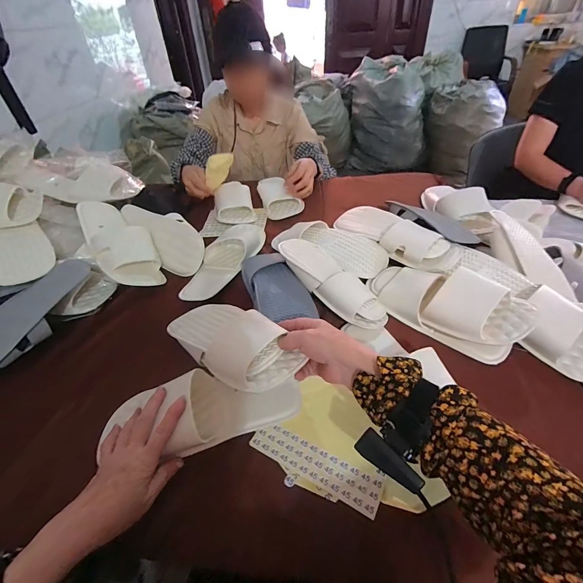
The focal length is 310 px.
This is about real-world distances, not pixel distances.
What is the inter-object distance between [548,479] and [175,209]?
3.057 feet

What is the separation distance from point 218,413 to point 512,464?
1.116 feet

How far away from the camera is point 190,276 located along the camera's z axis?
66.6 cm

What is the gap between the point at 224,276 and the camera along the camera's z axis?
2.144 ft

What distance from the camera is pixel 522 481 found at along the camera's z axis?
0.229 meters

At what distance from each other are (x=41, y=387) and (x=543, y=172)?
5.324 feet

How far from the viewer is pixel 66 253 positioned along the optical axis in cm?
64.6

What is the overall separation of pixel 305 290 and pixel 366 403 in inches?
10.69

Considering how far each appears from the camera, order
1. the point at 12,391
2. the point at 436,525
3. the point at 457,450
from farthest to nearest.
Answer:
the point at 12,391
the point at 436,525
the point at 457,450

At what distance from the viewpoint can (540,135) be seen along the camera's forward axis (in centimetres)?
113.1

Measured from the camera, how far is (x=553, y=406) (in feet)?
1.424

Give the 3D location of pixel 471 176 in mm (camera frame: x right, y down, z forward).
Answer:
(866, -551, 1480)

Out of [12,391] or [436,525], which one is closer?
[436,525]

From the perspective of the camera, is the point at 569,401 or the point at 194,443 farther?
the point at 569,401

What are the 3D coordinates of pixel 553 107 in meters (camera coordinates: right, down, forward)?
(0.983, -0.691, 1.153)

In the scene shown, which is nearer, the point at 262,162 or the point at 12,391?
the point at 12,391

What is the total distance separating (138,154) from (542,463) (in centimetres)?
184.2

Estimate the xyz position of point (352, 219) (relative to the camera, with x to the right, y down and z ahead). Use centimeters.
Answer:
(15.1, -17.8, 76.5)

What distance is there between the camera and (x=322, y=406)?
43.7 cm

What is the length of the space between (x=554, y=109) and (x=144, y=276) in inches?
60.48

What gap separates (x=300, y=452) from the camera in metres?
0.394

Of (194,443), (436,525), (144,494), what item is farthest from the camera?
(436,525)

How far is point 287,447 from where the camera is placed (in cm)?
39.9
